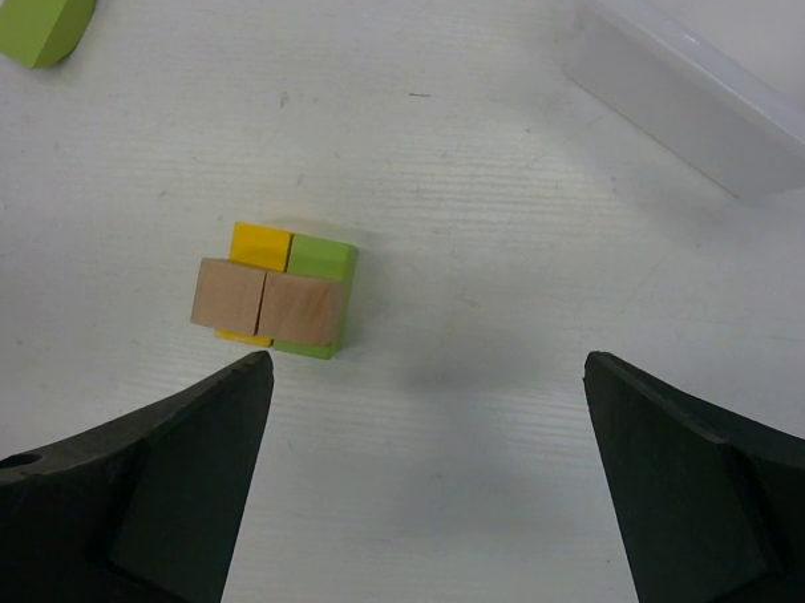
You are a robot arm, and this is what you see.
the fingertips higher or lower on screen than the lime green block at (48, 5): Lower
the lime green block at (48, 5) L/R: Left
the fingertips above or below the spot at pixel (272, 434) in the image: Above
